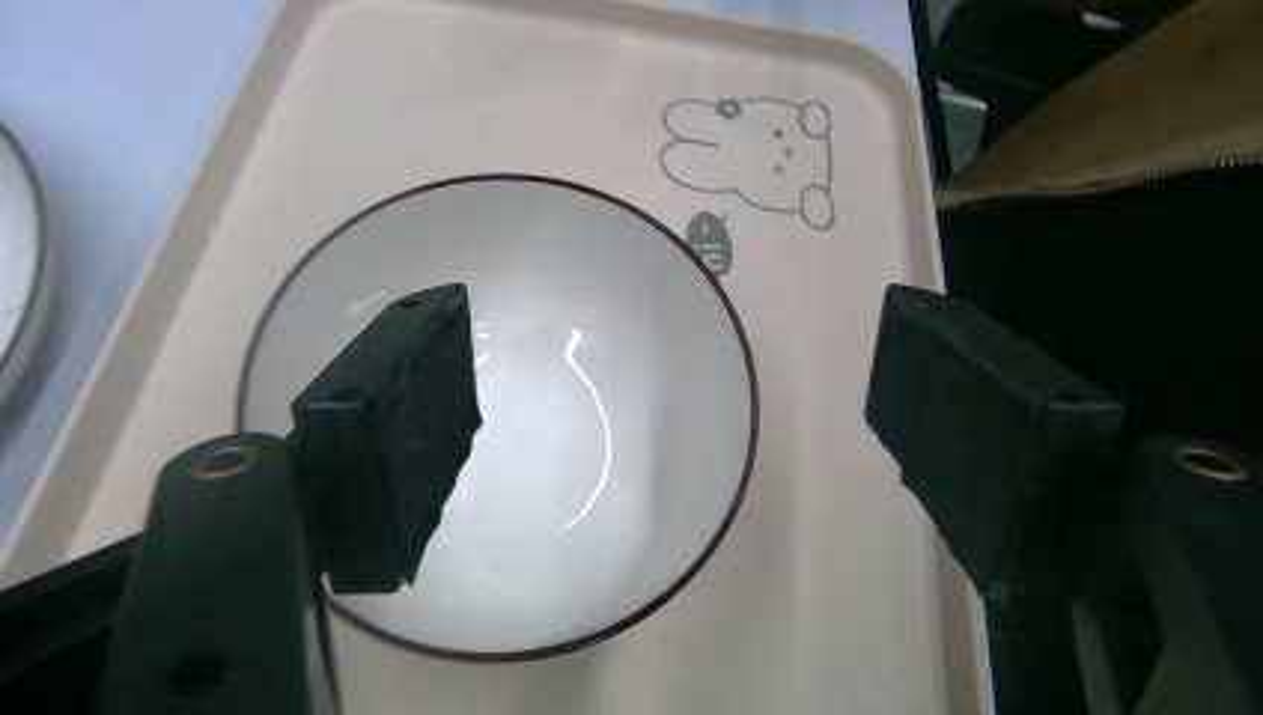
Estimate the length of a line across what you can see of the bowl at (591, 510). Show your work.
Physical size: about 11.5 cm
Edge pixels: (399, 196), (622, 628)
Size in pixels = sqrt((622 - 399)^2 + (628 - 196)^2) = 486 px
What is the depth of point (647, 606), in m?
0.13
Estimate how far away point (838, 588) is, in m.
0.20
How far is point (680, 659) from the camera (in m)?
0.18
